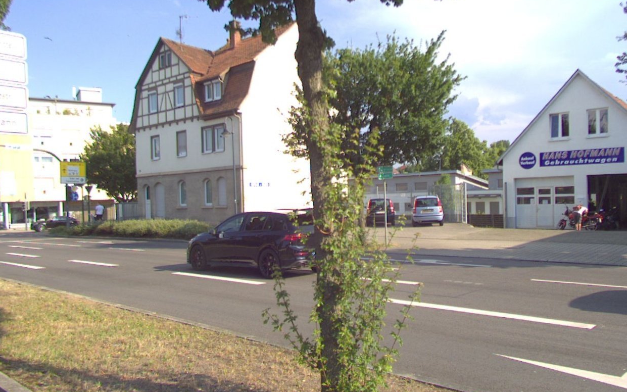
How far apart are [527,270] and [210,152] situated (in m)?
21.4

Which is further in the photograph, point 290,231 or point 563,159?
point 563,159

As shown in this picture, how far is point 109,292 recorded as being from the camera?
9519 mm

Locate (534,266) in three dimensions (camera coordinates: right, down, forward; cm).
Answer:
(532, 165, 1196)

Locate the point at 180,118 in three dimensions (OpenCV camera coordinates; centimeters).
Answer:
(-812, -458, 3114)

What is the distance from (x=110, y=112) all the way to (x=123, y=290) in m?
61.1

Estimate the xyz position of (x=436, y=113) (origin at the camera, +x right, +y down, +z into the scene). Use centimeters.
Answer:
(422, -274, 1715)

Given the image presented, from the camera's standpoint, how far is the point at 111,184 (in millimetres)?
40515

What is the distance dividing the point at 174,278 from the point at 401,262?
19.8 ft

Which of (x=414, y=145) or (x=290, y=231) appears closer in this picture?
(x=290, y=231)

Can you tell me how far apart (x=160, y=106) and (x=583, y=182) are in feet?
82.4

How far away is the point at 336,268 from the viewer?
10.2 meters

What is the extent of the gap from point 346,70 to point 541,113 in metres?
26.7

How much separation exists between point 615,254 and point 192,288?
36.6ft

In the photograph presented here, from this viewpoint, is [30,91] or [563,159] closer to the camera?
[30,91]

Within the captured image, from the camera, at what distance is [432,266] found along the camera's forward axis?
12491 millimetres

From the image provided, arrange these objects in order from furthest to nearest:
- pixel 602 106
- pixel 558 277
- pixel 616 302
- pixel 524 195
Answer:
pixel 524 195
pixel 602 106
pixel 558 277
pixel 616 302

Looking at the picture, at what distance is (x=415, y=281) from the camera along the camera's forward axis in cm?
1007

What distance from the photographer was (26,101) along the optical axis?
29.8ft

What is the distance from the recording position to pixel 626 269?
10.9m

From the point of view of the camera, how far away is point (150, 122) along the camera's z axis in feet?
109

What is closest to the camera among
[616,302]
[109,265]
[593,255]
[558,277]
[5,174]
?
[616,302]

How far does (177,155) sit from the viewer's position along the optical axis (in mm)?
31568
